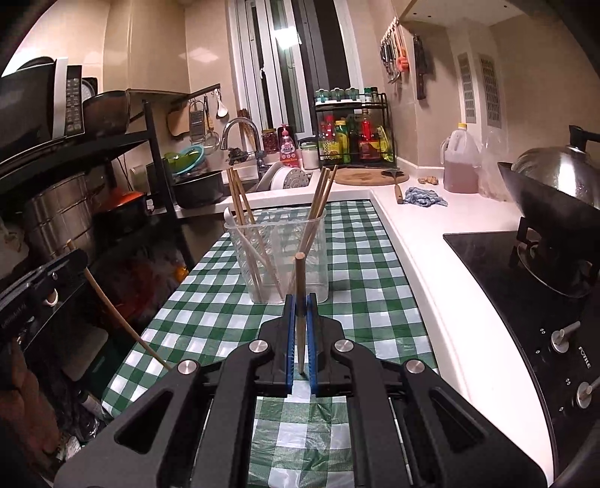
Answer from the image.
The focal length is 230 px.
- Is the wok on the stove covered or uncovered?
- The wok is covered with a lid.
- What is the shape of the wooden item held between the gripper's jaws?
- Long, thin and straight
- Checking: how far is the point at 275,240 from the white counter near 439,242? No need to be exact. Answer in a sentence.
- The vector from the point at 275,240 to the white counter near 439,242 has a length of 319 mm.
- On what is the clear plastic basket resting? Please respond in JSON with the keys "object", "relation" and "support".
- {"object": "clear plastic basket", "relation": "on", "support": "checked tablecloth"}
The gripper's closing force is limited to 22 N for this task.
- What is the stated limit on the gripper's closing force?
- 22 N
